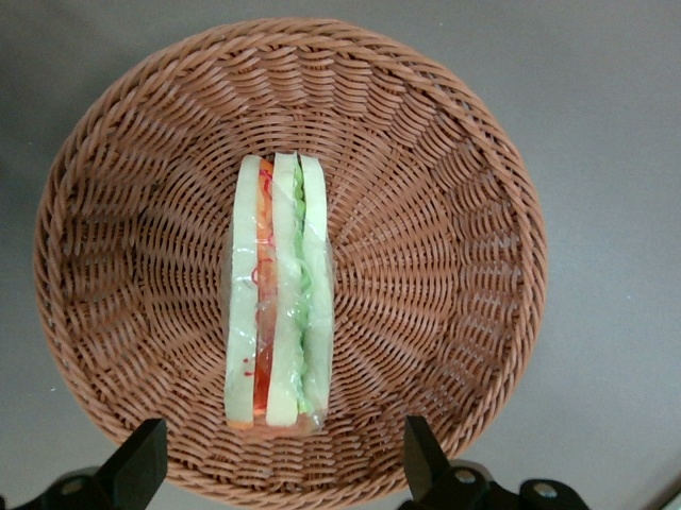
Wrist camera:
1. What is the depth value of the spot at <271, 86> (cm)?
24 cm
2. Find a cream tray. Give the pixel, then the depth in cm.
not in view
3. Give the pixel coordinates of the sandwich.
<279, 293>
